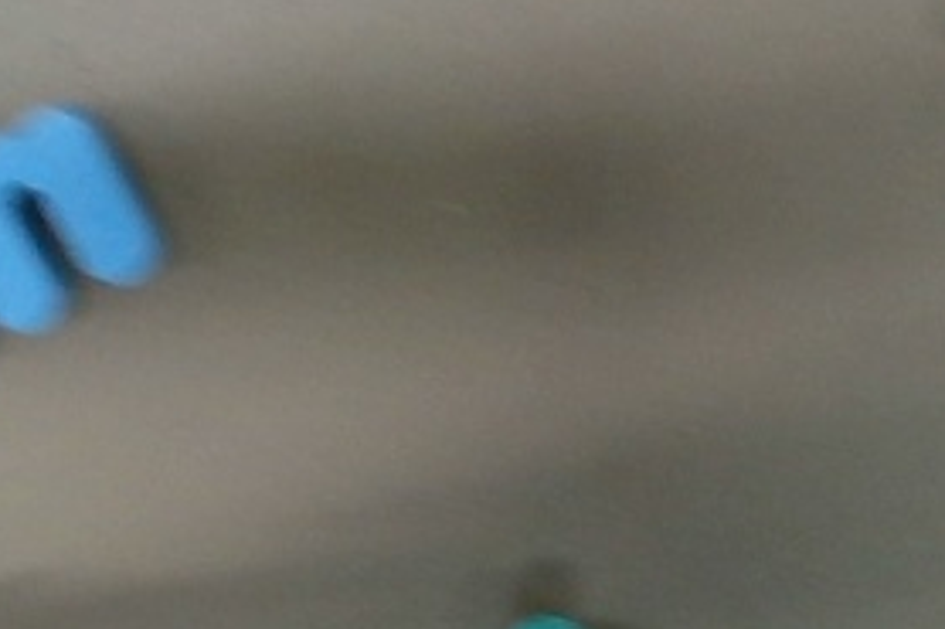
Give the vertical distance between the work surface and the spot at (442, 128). About 0.0cm
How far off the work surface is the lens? About 17.2cm
